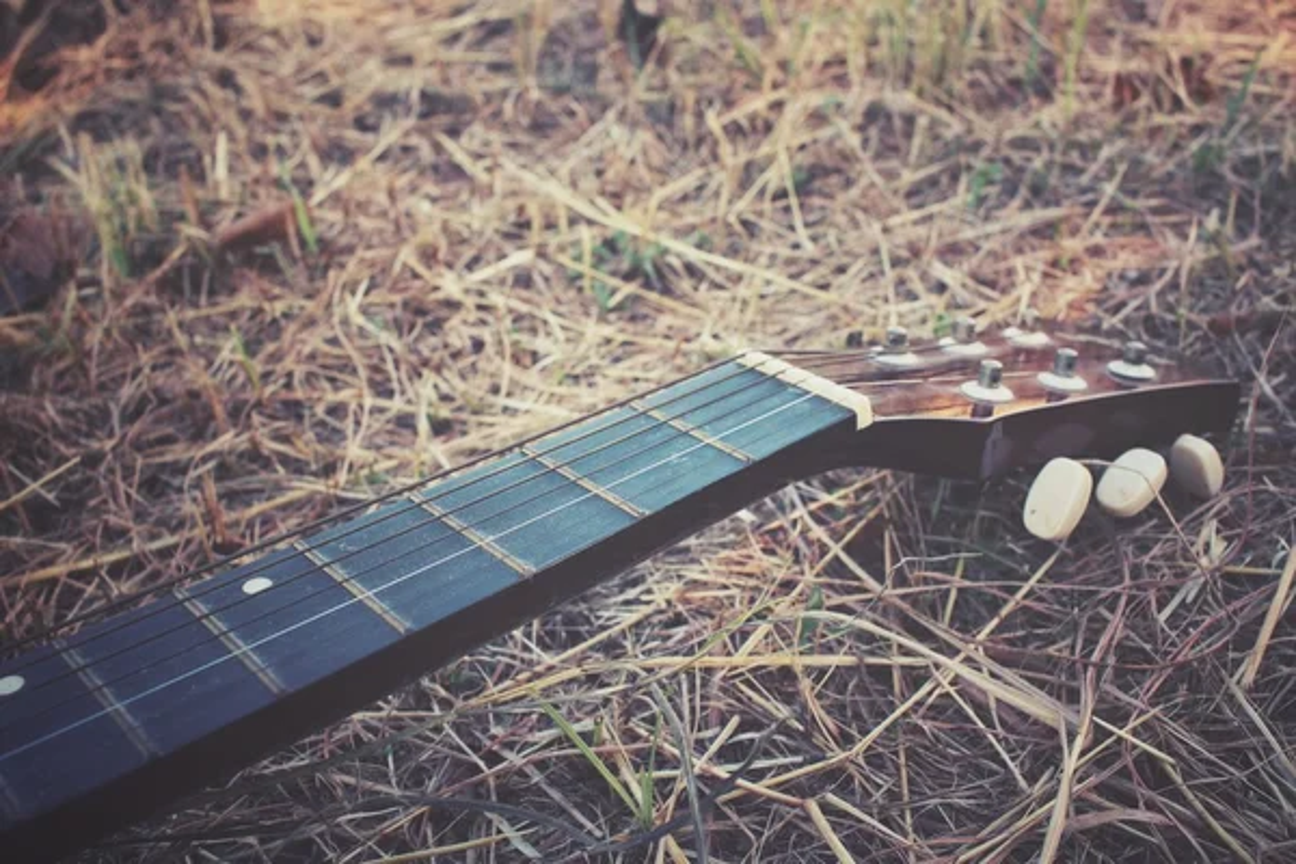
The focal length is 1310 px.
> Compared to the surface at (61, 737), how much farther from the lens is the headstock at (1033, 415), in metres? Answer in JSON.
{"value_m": 0.109}
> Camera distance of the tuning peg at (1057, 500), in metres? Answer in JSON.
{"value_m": 0.365}
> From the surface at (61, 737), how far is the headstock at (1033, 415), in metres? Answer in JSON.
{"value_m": 0.268}
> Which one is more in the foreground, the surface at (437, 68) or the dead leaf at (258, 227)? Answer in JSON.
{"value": "dead leaf at (258, 227)"}
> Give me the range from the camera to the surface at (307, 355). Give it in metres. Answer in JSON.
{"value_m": 0.505}
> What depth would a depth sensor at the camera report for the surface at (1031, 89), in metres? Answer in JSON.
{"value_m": 0.613}
